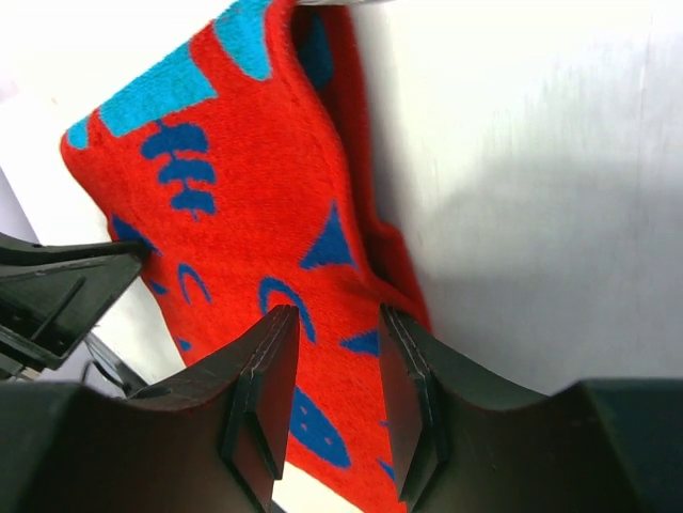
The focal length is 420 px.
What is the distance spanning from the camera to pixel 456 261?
0.123 metres

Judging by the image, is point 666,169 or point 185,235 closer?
point 666,169

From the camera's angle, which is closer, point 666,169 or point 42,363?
point 666,169

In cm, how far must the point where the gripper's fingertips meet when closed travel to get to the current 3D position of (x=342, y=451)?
10.5

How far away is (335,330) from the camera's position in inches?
6.72

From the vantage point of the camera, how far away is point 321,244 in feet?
0.500

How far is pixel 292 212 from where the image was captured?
0.156 metres

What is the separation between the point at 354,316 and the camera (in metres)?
0.159

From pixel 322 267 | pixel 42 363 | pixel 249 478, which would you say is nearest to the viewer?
pixel 249 478

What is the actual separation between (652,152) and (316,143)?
3.34 inches

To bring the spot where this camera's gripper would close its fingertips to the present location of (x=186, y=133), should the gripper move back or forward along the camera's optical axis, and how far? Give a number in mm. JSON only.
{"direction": "forward", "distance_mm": 33}

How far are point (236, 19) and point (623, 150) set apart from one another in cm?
11.2

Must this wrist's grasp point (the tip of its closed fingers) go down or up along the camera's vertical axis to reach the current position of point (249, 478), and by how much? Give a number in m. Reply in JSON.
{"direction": "down", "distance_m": 0.020}

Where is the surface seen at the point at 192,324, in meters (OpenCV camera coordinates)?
(-0.103, 0.048, 0.294)

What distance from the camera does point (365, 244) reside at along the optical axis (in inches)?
5.48

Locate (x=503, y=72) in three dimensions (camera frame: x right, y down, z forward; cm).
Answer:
(3.7, -4.1, 9.3)

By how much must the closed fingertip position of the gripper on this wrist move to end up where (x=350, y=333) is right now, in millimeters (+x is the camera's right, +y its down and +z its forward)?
(7, 12, 16)

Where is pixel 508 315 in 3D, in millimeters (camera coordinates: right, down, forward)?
(48, 17, 119)

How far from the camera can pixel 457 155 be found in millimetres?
109

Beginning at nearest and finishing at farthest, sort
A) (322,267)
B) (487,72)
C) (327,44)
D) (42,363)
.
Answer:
(487,72) < (327,44) < (322,267) < (42,363)

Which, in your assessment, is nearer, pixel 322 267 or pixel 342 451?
pixel 322 267

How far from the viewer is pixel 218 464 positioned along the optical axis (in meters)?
0.058

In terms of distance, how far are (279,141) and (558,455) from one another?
12.7 centimetres

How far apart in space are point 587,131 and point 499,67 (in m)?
0.024

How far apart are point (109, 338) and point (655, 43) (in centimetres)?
65.6

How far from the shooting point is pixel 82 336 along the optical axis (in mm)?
276

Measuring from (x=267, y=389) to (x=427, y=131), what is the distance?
7.6 centimetres
